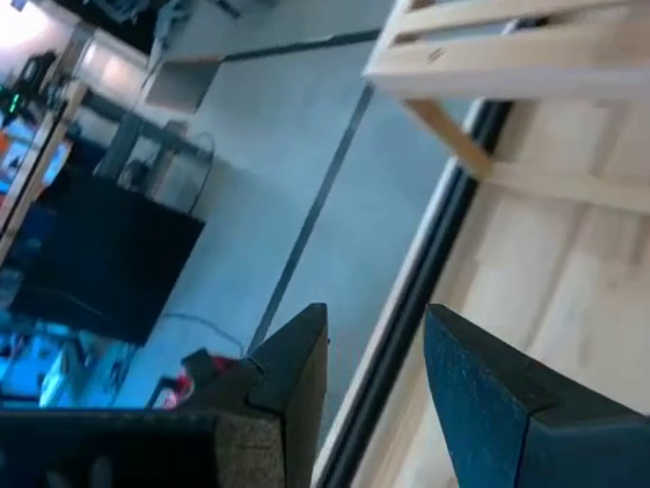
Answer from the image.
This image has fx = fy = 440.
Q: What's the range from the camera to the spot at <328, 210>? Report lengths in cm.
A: 190.5 centimeters
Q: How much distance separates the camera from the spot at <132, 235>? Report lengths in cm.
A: 248.1 centimeters
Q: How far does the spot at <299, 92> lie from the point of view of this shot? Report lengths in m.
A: 2.433 meters
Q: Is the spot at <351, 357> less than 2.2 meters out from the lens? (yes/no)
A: yes
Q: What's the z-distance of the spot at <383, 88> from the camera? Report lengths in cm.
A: 28.2 centimeters
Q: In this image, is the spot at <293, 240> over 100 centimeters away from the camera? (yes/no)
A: yes
